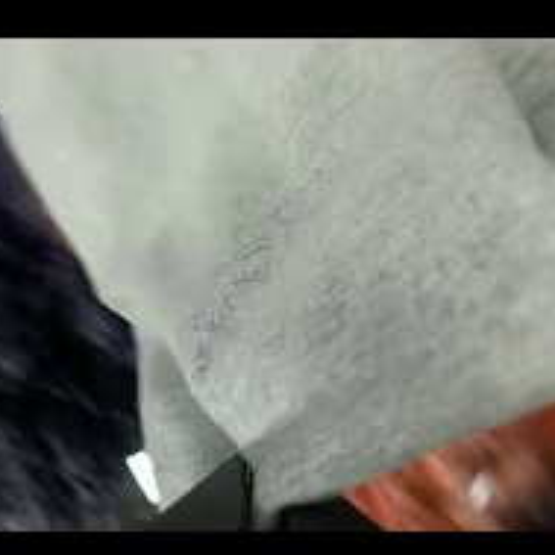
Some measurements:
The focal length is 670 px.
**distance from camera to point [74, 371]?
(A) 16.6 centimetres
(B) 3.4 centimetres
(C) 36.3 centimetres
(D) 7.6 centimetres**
(C)

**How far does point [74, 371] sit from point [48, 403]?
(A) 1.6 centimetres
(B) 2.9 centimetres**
(B)

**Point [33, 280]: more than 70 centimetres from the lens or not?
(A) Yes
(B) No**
(B)

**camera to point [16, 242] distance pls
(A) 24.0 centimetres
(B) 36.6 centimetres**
(B)

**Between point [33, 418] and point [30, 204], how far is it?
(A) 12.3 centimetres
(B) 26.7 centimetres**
(A)

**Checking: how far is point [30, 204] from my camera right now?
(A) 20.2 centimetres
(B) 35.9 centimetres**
(B)

